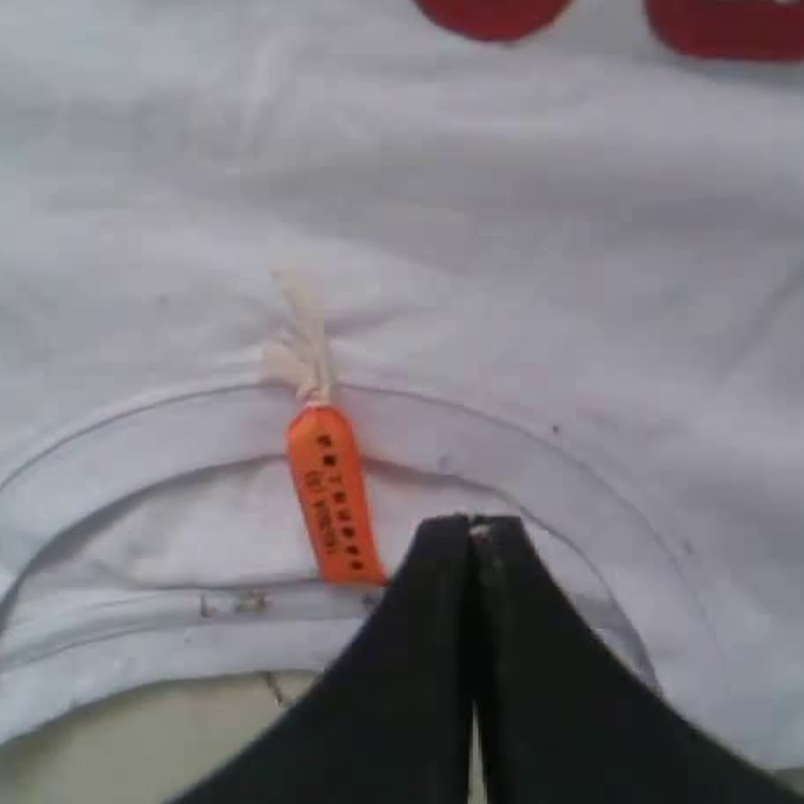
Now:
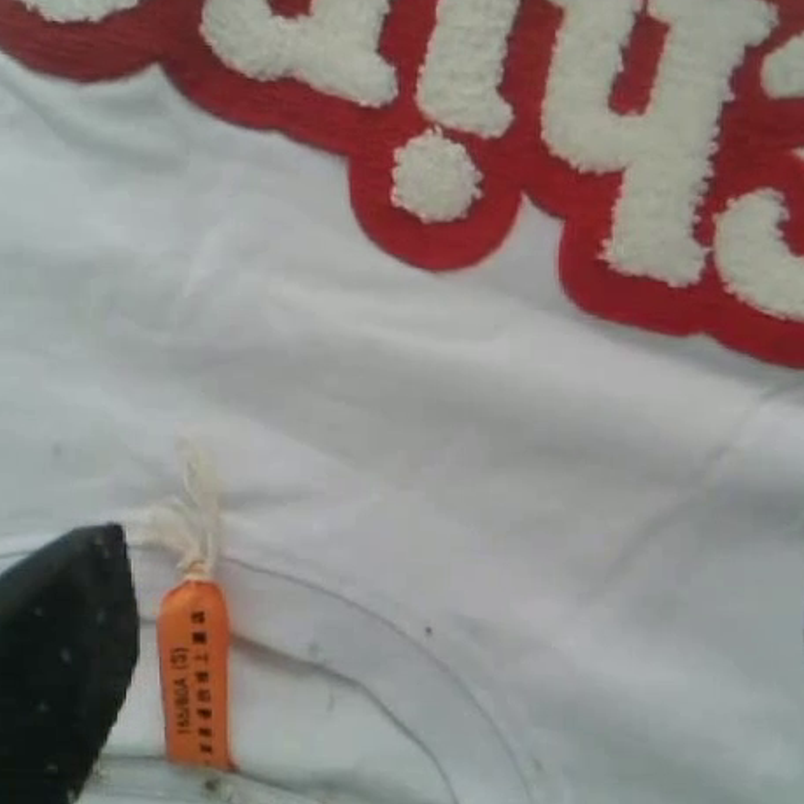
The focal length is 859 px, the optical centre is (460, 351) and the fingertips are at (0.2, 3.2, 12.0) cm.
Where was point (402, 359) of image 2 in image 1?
[485, 149]
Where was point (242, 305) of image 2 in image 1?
[312, 121]
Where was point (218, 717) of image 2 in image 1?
[362, 534]
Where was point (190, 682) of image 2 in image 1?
[328, 504]
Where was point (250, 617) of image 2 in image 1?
[375, 438]
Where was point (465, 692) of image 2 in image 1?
[602, 485]
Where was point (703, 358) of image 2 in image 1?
out of view
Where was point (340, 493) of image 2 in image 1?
[443, 303]
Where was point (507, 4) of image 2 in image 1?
out of view
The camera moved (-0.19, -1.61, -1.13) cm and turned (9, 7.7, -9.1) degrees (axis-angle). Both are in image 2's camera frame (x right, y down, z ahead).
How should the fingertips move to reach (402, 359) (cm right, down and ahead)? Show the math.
In image 1: (485, 149)
Lens distortion: small
Without the rotation = (485, 149) rotated by (-9, -7.7, 9.1) degrees = (391, 284)
Disparity in y = 284 - 359 = -75 px
Pixels from centre = 284 - 351 = -67 px
Depth = (focal length · move down - pixels from centre · move ahead) / disparity = (859 · (-1.61) - (-67) · (-1.13)) / (-75) = (-1382.99 - 75.71) / (-75) = -1458.7 / (-75) = 19.4 cm
Right of the camera = (x - centre x) · depth / focal length = (402 - 460) · 19.4 / 859 = -1.3 cm
Down from the camera = (y - centre y) · depth / focal length = (359 - 351) · 19.4 / 859 = 0.2 cm
Offset = (right, down, depth) - fingertips = (-1.3, 0.2, 19.4) - (0.2, 3.2, 12.0) = (-1.5, -3.0, 7.4) cm
Between the fingers? no
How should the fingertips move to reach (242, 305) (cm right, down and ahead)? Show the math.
In image 1: (312, 121)
Lens distortion: small
Without the rotation = (312, 121) rotated by (-9, -7.7, 9.1) degrees = (225, 227)
Disparity in y = 227 - 305 = -78 px
Pixels from centre = 227 - 351 = -124 px
Depth = (focal length · move down - pixels from centre · move ahead) / disparity = (859 · (-1.61) - (-124) · (-1.13)) / (-78) = (-1382.99 - 140.12) / (-78) = -1523.11 / (-78) = 19.5 cm
Right of the camera = (x - centre x) · depth / focal length = (242 - 460) · 19.5 / 859 = -4.9 cm
Down from the camera = (y - centre y) · depth / focal length = (305 - 351) · 19.5 / 859 = -1.0 cm
Offset = (right, down, depth) - fingertips = (-4.9, -1.0, 19.5) - (0.2, 3.2, 12.0) = (-5.1, -4.2, 7.5) cm
Between the fingers? no
